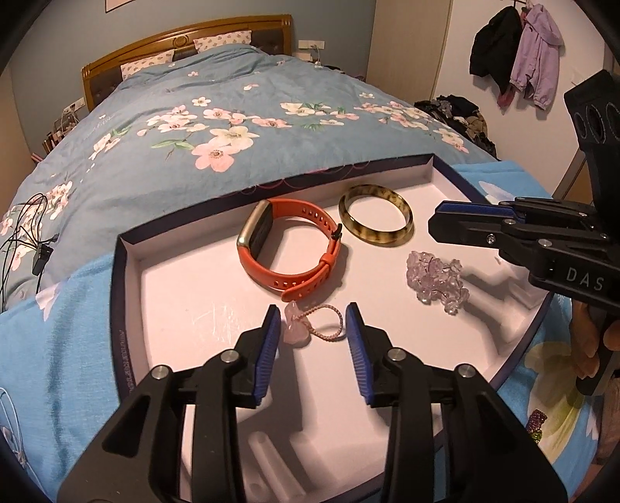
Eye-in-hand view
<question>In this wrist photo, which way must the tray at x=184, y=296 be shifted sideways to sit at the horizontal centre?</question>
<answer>right</answer>
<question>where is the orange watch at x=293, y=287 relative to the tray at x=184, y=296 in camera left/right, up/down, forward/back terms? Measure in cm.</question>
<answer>7.2 cm right, 0.9 cm up, 0.7 cm back</answer>
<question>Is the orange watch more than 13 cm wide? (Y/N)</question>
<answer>N</answer>
